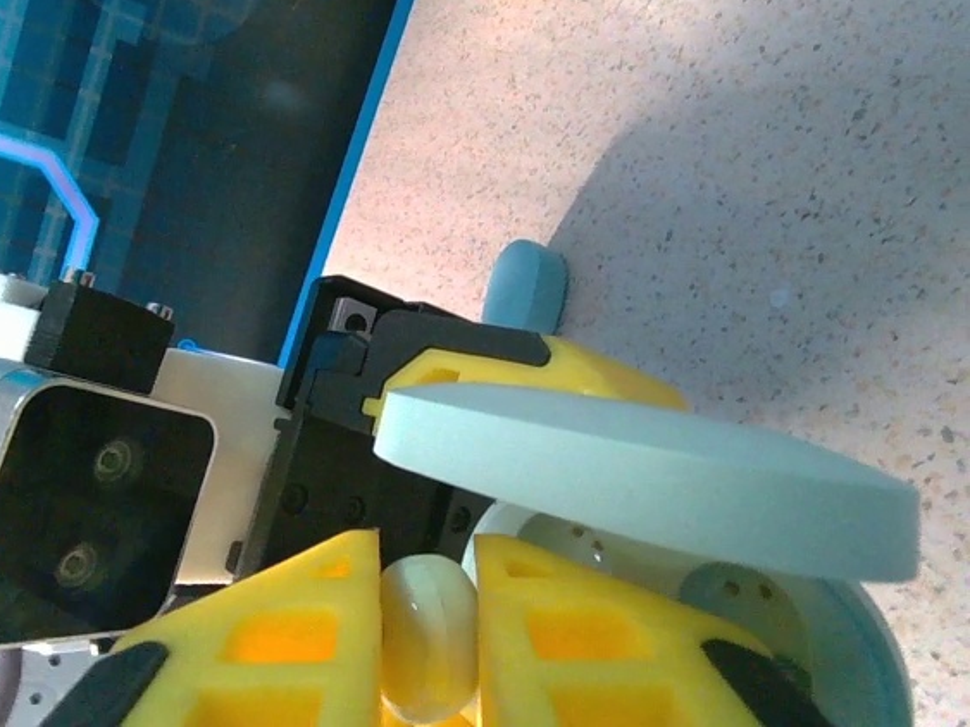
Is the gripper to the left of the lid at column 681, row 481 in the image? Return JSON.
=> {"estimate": true}
